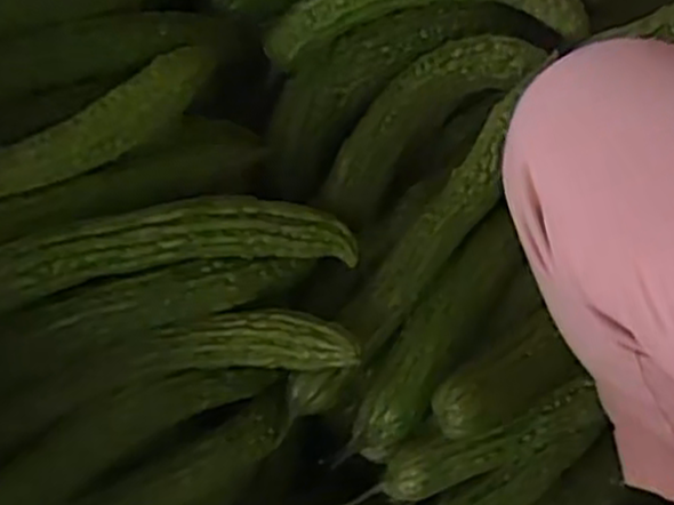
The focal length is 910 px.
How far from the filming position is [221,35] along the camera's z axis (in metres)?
0.688

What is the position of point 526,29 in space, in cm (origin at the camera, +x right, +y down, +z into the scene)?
(14.8, -17.4, 69.5)

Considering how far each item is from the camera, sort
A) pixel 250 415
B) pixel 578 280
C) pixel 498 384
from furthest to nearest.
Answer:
pixel 250 415 > pixel 498 384 > pixel 578 280

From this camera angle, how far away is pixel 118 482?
24.32 inches

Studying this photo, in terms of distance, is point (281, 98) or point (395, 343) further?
point (281, 98)

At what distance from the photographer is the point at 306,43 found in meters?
0.694

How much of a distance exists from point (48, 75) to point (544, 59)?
0.342 m

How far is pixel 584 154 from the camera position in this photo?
1.464 feet

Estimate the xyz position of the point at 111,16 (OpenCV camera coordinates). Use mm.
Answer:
(-150, -161, 657)

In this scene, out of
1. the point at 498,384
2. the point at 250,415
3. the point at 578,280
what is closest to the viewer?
the point at 578,280

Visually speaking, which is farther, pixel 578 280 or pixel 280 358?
pixel 280 358

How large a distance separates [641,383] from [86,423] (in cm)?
36.0

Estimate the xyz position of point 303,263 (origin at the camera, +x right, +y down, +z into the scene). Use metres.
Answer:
(-0.021, 0.007, 0.627)

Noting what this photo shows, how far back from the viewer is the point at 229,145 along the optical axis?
671 mm

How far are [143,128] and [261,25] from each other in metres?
0.130

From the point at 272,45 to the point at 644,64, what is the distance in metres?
0.323

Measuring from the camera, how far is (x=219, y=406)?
0.654m

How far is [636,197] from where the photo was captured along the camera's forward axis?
1.406 feet

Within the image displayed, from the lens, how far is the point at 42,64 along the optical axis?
63.3 centimetres

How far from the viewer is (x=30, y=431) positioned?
61.0cm

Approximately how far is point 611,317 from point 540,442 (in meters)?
0.188

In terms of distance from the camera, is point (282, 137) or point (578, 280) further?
point (282, 137)

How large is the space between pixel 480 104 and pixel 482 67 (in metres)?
0.036
